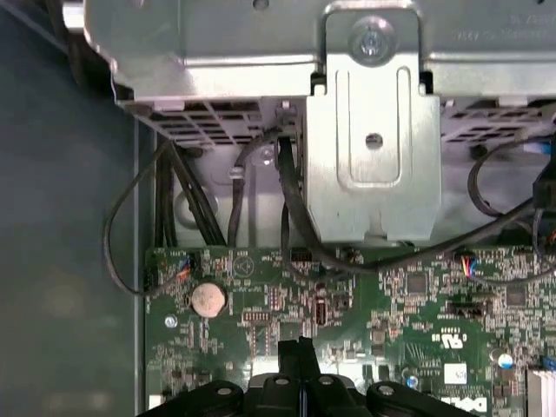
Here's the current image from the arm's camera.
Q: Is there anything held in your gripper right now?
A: No, I don't see anything held in my gripper.
Q: Measure how far the spot at 513,234 and the spot at 416,116 are from each other. Report lengths in cm. Round it.
A: My estimate is 14 cm.
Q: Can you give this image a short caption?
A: Inside an electronic device's casing
Q: Looking at this photo, would you say the spot at 418,358 is nearer to the camera than the spot at 387,46? Answer yes or no.
A: No.
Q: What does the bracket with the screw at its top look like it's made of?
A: Shiny silver metal
Q: Find the depth of the spot at 320,179. Report lengths in cm. Round it.
A: I'd say 12 cm.
Q: Does the gap between the lens and the spot at 147,403 exceed 40 cm? Answer yes or no.
A: No.
